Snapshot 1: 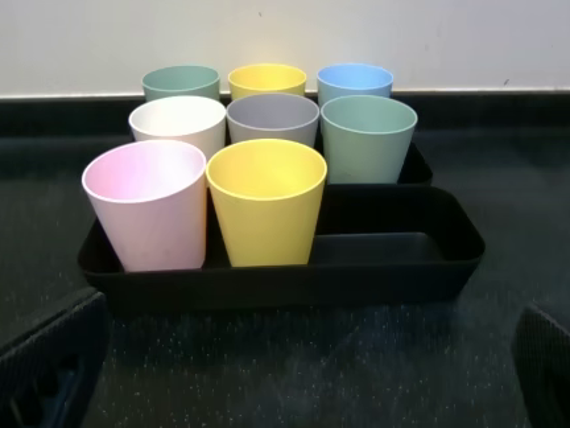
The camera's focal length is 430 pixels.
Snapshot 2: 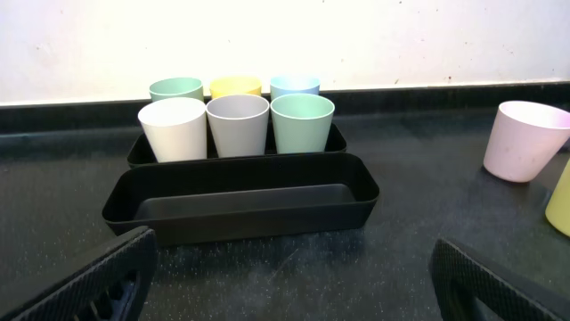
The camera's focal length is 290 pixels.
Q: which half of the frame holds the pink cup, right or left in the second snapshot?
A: Right.
